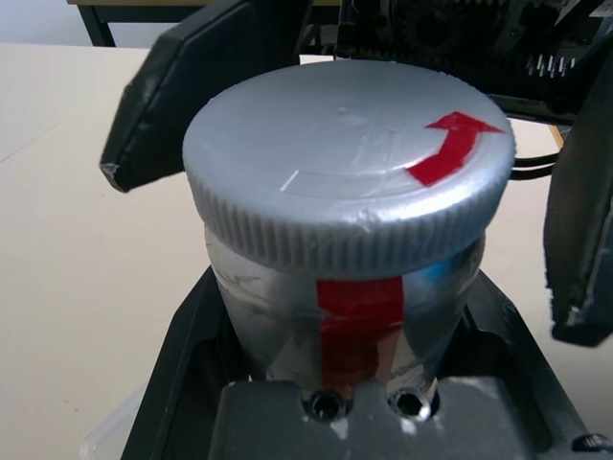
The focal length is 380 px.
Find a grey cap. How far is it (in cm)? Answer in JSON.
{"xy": [356, 170], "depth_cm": 5.9}
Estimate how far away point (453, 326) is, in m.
0.081
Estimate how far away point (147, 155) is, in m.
0.085
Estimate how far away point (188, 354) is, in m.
0.079
